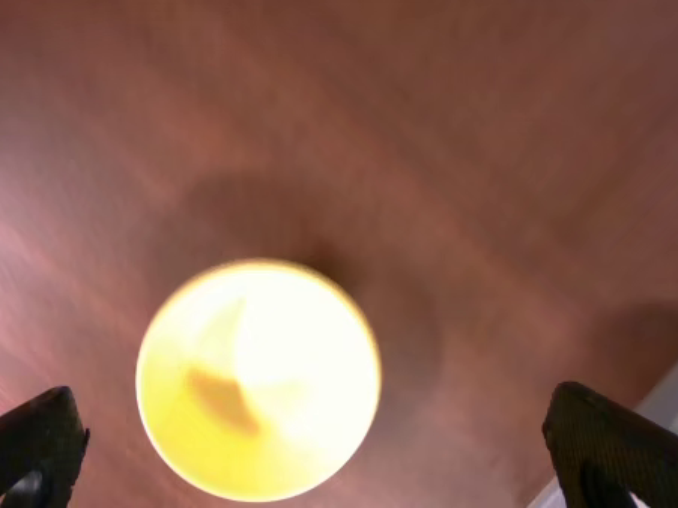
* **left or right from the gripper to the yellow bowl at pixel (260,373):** left
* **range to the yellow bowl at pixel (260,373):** 29.0 centimetres
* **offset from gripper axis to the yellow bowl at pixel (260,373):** left by 3.5 centimetres, then down by 12.7 centimetres
